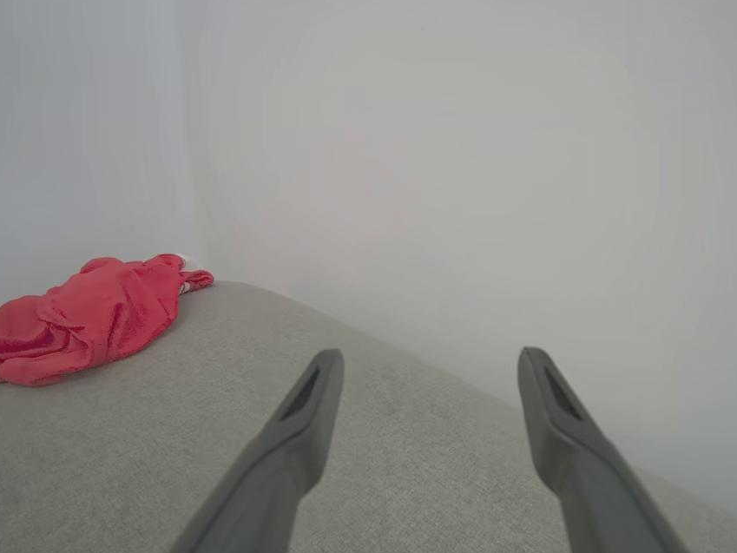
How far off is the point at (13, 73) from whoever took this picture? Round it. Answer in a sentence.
Relative to the camera, the point at (13, 73) sits at a depth of 74 cm.
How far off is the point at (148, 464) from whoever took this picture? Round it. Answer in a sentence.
Relative to the camera, the point at (148, 464) sits at a depth of 30 cm.
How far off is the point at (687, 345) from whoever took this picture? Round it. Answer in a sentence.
Relative to the camera, the point at (687, 345) sits at a depth of 40 cm.
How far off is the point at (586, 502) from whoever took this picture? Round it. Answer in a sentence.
Relative to the camera, the point at (586, 502) sits at a depth of 6 cm.
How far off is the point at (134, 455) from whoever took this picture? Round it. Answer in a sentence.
Relative to the camera, the point at (134, 455) sits at a depth of 31 cm.
